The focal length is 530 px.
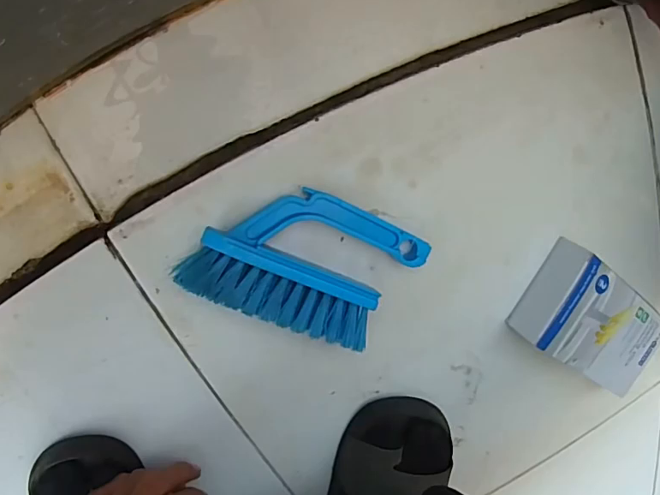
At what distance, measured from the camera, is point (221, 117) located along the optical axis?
314 mm

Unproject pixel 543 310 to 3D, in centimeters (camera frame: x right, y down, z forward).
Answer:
(17.0, 4.6, 39.5)

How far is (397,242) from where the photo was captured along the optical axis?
337mm

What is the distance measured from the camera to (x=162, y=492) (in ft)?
0.98

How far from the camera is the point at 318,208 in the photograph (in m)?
0.32

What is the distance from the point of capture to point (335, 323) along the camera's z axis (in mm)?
327

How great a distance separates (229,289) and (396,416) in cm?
17.0

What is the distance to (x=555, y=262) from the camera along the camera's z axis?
1.274 feet

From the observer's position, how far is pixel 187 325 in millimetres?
329

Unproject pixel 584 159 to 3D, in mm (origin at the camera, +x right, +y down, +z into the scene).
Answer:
(190, -72, 363)

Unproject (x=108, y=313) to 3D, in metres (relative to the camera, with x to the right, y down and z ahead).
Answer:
(-0.141, 0.038, 0.313)

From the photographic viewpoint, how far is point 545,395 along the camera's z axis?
441 mm

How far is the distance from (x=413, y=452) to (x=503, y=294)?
140 millimetres

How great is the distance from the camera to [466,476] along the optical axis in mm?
447
